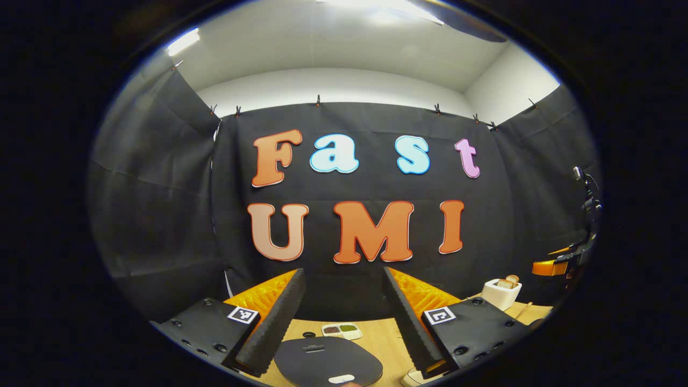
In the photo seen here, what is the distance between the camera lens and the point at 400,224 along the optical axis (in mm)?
755

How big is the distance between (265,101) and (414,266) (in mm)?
1706

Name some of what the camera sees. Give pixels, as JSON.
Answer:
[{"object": "rice cooker", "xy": [328, 367]}]

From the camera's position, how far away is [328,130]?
0.904m

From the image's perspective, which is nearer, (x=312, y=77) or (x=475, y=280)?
(x=475, y=280)

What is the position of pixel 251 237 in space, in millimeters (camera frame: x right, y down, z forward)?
(-497, 273, 811)

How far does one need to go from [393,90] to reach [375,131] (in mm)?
915

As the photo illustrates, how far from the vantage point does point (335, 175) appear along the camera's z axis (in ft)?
2.734

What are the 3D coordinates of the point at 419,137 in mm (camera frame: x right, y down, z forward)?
(442, -371, 881)

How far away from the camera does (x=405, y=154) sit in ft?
2.807

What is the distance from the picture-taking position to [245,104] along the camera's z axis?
113.9 cm

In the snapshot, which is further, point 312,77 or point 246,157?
point 312,77

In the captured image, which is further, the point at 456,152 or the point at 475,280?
the point at 456,152

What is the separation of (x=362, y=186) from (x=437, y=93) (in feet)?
5.585

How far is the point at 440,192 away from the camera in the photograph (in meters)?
0.793

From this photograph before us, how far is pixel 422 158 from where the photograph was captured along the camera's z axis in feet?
2.779

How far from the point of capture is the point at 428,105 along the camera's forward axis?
1275 millimetres

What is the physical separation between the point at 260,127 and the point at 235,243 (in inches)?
32.29
